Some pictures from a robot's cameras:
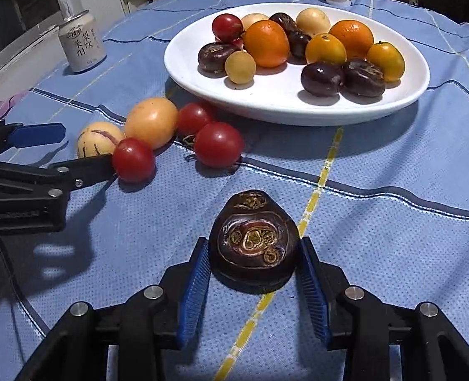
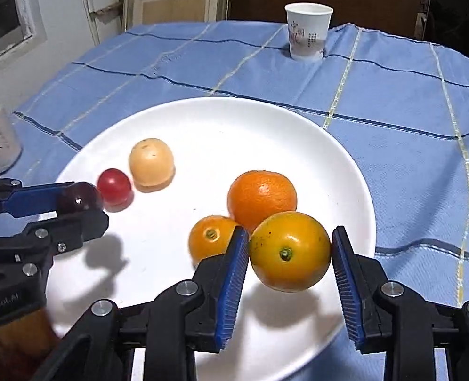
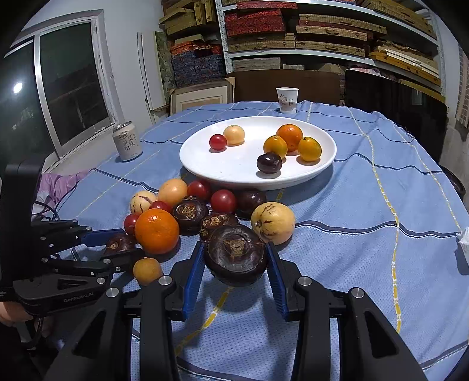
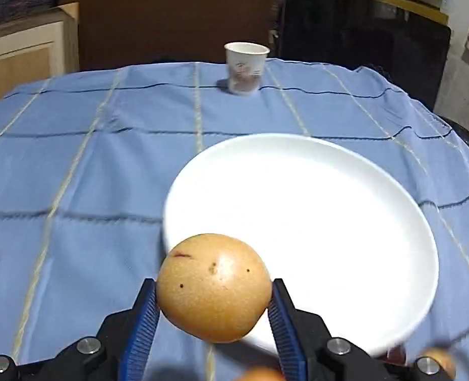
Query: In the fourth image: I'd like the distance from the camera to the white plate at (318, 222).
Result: 29.9 centimeters.
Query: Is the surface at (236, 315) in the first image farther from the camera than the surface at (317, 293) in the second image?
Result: No.
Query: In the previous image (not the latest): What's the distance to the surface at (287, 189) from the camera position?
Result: 23.2 centimeters.
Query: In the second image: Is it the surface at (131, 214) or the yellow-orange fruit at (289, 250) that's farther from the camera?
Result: The surface at (131, 214).
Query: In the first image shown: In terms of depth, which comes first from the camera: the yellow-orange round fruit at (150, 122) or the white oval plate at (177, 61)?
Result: The yellow-orange round fruit.
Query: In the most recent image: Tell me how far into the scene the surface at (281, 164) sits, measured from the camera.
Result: 34.8 centimeters.
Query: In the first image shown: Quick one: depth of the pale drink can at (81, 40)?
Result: 28.2 centimeters.
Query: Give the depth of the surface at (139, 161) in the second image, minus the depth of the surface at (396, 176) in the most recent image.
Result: -15.6 centimeters.
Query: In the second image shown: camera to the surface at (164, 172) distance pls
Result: 23.8 centimeters.
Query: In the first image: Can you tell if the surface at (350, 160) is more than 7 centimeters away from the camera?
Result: Yes.
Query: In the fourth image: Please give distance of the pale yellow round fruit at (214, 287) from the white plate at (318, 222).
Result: 21.6 centimeters.
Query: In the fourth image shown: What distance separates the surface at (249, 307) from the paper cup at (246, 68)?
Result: 45.4 centimeters.
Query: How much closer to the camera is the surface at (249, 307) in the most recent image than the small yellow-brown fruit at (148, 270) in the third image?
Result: 3.0 centimeters.
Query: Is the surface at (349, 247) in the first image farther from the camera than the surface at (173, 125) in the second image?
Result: No.
